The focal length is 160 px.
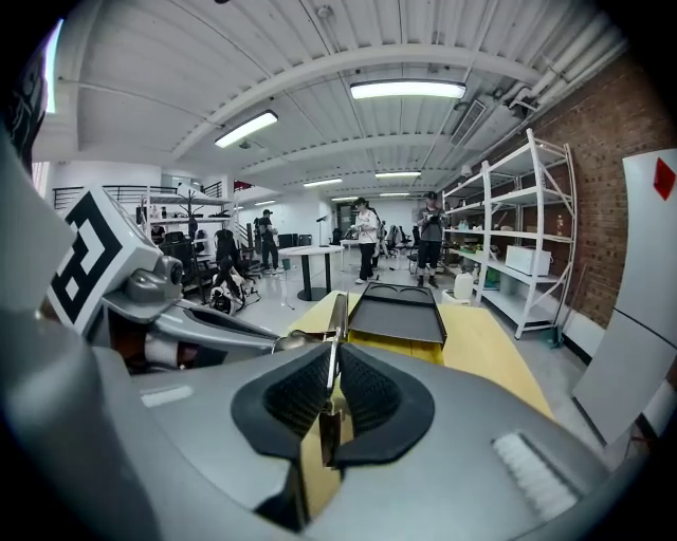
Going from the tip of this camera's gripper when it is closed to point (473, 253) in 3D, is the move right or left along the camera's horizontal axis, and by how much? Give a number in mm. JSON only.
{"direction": "right", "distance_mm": 4970}

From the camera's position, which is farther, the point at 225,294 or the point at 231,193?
the point at 231,193

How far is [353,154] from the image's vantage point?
6669 mm

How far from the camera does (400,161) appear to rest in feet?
23.872

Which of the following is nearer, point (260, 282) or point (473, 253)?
point (473, 253)

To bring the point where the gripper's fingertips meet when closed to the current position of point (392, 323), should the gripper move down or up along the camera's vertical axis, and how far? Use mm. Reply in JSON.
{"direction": "down", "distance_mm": 186}

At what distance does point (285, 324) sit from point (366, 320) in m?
3.207

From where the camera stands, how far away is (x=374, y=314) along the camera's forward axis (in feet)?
2.257

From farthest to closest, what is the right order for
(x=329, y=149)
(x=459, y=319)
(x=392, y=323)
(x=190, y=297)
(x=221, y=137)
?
(x=329, y=149), (x=190, y=297), (x=221, y=137), (x=459, y=319), (x=392, y=323)

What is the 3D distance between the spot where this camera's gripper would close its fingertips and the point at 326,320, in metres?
0.834

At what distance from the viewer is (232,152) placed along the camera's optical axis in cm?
523.5

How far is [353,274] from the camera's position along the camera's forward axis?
716.3 cm

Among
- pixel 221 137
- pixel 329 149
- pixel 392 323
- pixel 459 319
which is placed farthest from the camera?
pixel 329 149

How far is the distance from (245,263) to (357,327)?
251.78 inches

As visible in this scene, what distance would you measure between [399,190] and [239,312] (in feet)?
37.959

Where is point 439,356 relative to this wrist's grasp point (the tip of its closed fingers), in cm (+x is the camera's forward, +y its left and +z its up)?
(38.8, -38.9, -29.0)

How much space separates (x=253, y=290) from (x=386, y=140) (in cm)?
753.2

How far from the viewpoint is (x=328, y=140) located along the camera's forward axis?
17.825ft

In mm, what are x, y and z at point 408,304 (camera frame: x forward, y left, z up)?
(747, -353, -196)

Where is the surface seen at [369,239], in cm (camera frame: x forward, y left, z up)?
(556.3, -111.9, 94.4)

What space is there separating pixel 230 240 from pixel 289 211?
6.239m

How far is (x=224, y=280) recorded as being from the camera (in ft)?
11.342

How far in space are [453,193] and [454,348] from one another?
25.050 feet

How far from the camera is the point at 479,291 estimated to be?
366.9cm

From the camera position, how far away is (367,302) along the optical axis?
79.4 centimetres

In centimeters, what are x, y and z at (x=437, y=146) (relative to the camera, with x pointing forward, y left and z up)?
(522.6, -424.8, 512.8)

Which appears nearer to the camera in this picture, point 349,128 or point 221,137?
point 221,137
